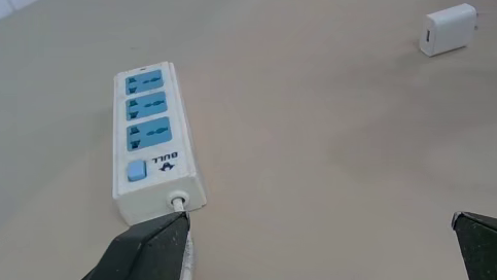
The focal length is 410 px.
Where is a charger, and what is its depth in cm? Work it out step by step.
Pixel: (449, 29)
Endpoints: (420, 38), (475, 21)
Size in the image = √((475 - 420)² + (38 - 21)²) = 58 px
Real size ≈ 5.2 cm
Depth = focal length × real size / size in the image = 410 × 5.2 / 58 = 36.8 cm
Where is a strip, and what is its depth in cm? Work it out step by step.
Pixel: (152, 138)
Endpoints: (112, 151), (190, 133)
Size in the image = √((190 - 112)² + (151 - 133)²) = 80 px
Real size ≈ 5.3 cm
Depth = focal length × real size / size in the image = 410 × 5.3 / 80 = 27.2 cm
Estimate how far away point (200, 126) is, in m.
0.331
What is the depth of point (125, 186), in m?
0.246
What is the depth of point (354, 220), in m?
0.256
